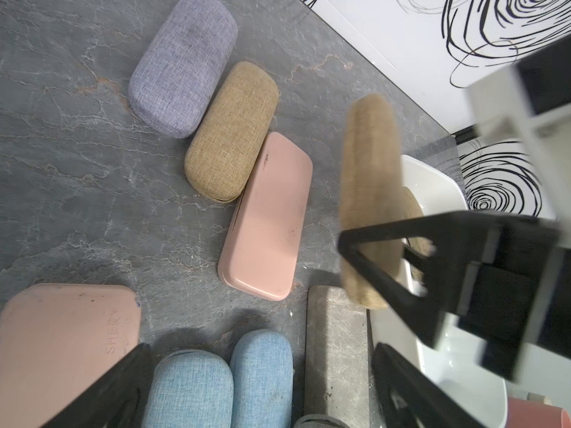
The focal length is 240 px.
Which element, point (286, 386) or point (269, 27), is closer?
point (286, 386)

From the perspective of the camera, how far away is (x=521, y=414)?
45.5 centimetres

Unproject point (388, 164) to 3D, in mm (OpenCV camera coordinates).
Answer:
(78, -36, 192)

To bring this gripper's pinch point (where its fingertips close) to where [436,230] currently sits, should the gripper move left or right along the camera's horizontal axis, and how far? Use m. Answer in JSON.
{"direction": "right", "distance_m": 0.084}

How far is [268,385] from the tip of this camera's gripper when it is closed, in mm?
124

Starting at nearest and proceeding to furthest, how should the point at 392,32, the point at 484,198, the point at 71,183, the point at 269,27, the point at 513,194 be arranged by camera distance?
the point at 71,183
the point at 269,27
the point at 392,32
the point at 513,194
the point at 484,198

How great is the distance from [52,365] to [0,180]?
0.380 ft

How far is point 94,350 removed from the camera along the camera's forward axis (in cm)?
13.2

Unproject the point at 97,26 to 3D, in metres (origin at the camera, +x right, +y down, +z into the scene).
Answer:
(-0.165, -0.154, 0.197)

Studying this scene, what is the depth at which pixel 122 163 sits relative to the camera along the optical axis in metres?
0.187

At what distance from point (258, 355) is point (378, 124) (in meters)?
0.198

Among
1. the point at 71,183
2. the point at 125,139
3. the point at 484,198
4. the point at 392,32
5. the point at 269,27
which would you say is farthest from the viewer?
the point at 484,198

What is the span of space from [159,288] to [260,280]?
8.4 cm

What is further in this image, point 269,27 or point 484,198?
point 484,198

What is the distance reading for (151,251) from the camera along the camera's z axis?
188 millimetres

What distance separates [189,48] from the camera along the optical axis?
20.7 cm

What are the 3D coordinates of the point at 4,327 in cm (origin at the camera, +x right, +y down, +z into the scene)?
(-14.6, 5.5, 11.1)

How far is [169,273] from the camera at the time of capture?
0.632ft

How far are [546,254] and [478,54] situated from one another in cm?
65.1

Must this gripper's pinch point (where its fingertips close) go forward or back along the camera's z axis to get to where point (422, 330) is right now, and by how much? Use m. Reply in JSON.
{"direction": "forward", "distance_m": 0.038}

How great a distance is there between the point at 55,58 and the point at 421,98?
0.747 m

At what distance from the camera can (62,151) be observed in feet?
0.536

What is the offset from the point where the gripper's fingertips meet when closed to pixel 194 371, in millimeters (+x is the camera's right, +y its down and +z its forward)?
(-56, 52, 68)

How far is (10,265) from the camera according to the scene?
13.5cm

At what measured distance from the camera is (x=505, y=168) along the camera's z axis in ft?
2.367

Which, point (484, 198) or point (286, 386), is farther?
point (484, 198)

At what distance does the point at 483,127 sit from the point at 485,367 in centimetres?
11.3
